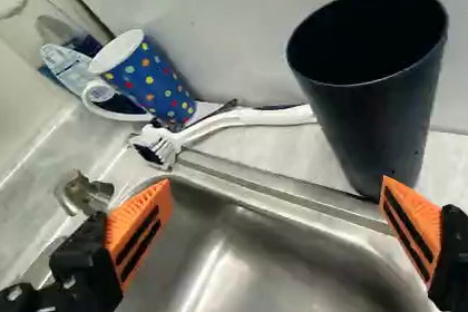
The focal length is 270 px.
Q: If a sheet were pulled sideways across the picture so it covered the tall dark cup at column 380, row 104 before the white-handled brush at column 241, row 119, which side would it come from, left or right?
A: Right.
Q: To move the tall dark cup at column 380, row 104 off the picture by the shortest route, should it be slid left or right?
A: Right.
Q: A shout from the camera bounces off each object. Which of the white-handled brush at column 241, row 119 or the tall dark cup at column 380, row 104 sends its echo back slower?
A: The white-handled brush.
Q: With only leftward moves allowed in the camera's view, which of the blue dotted mug at column 149, row 80 or the white-handled brush at column 241, row 119 should be moved to close the gap between them?
A: The white-handled brush.
Q: By the rule that equal-sized things look smaller with distance, which of two equal-sized objects at these positions would seem largest, the white-handled brush at column 241, row 119 or the tall dark cup at column 380, row 104?
A: The tall dark cup.
